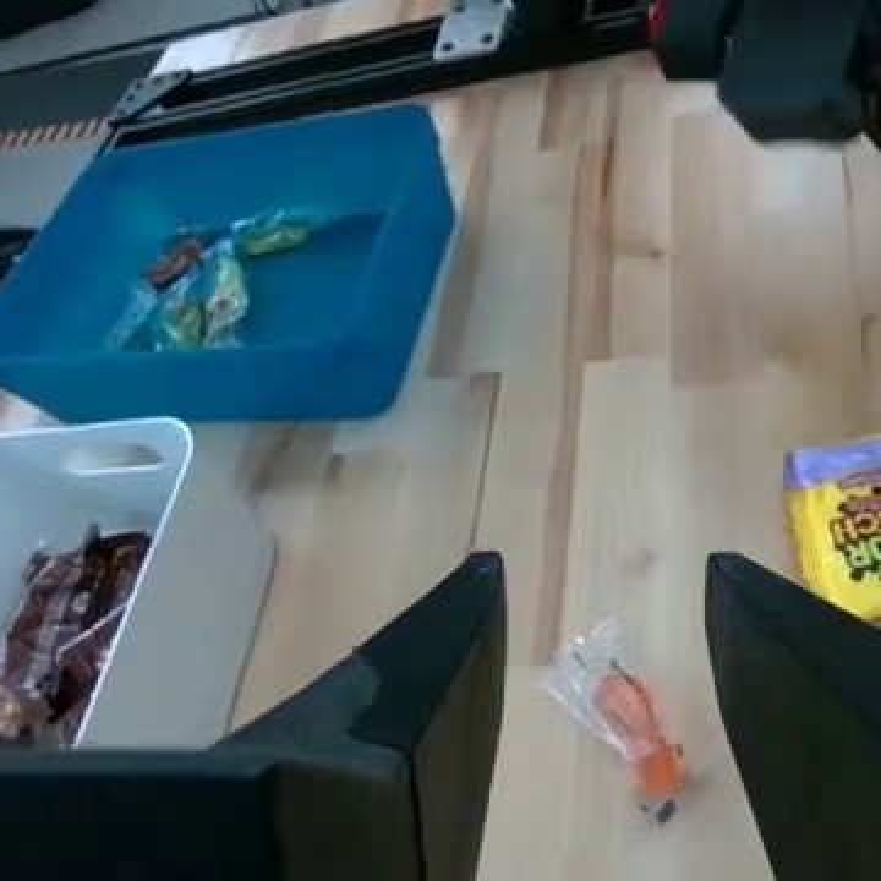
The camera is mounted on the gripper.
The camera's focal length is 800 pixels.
Which side of centre, left or right, is the only one the part of the white bin @ <42, 480> is absent from?

right

Would the centre of the photo get closer to the white bin @ <42, 480> if the white bin @ <42, 480> were nudged slightly leftward?

no

